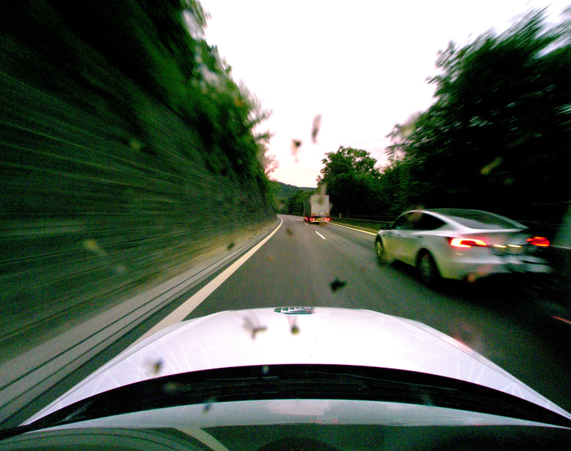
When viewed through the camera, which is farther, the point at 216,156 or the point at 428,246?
the point at 216,156

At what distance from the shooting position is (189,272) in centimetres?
651

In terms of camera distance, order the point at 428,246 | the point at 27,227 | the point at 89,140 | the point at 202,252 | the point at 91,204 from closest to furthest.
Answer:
the point at 27,227 → the point at 91,204 → the point at 89,140 → the point at 428,246 → the point at 202,252

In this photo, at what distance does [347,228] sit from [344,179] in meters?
25.7

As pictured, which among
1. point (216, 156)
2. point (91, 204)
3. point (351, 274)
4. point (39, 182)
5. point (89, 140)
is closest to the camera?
point (39, 182)

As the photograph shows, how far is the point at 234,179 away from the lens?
1528cm

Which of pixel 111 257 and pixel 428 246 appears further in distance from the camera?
pixel 428 246

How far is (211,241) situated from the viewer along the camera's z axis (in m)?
8.86

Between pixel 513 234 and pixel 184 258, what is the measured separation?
6.77 m

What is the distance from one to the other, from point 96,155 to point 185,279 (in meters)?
3.02

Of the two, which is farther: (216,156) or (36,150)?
(216,156)

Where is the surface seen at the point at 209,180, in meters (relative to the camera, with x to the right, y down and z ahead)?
(-3.14, -1.88, 10.41)

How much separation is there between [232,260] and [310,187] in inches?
1000

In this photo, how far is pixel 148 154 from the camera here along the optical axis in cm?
612

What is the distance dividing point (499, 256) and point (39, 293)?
6083 millimetres

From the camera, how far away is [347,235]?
16722mm

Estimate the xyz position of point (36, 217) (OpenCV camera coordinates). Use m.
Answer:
(-3.19, -0.11, 3.28)

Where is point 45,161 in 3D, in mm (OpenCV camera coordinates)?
(-3304, -882, 3482)

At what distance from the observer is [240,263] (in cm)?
787

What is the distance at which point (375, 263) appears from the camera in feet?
24.4

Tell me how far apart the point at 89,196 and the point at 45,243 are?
3.67ft

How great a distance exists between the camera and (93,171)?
4.30m

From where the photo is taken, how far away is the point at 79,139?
414 cm
